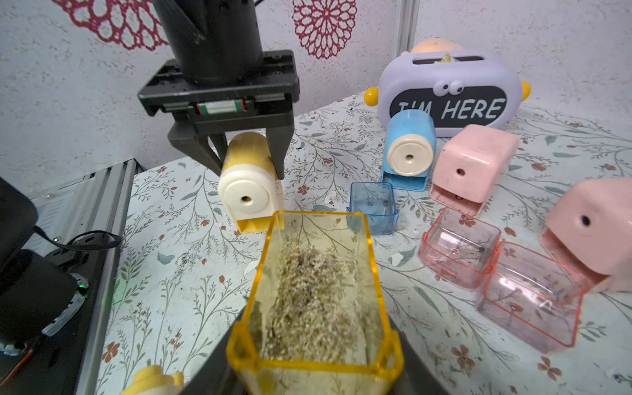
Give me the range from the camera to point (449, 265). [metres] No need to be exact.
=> It's 0.20 metres away.
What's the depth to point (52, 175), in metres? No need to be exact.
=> About 0.42 metres from the camera.
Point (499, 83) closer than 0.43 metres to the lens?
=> Yes.
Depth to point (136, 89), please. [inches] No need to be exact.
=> Around 16 inches.
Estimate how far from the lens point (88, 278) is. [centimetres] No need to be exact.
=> About 25 centimetres.
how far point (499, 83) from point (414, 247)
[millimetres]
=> About 254 millimetres apart.
